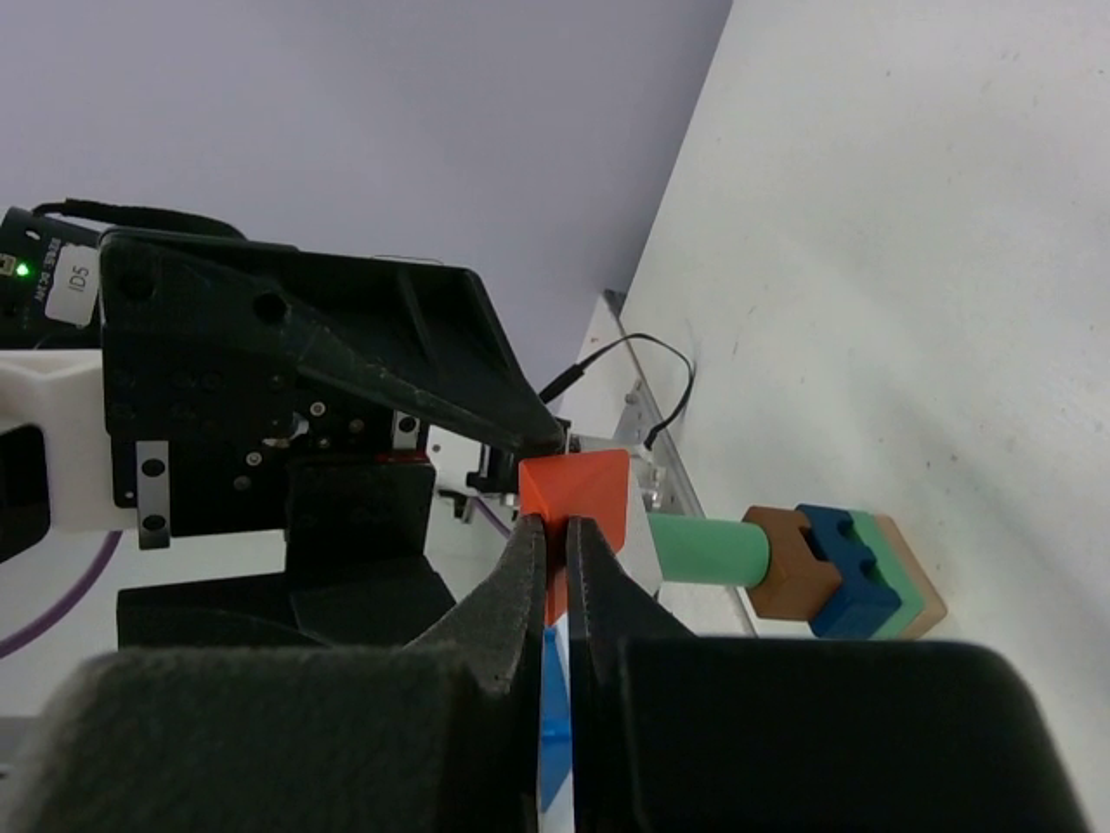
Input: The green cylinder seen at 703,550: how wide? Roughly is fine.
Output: 3 cm
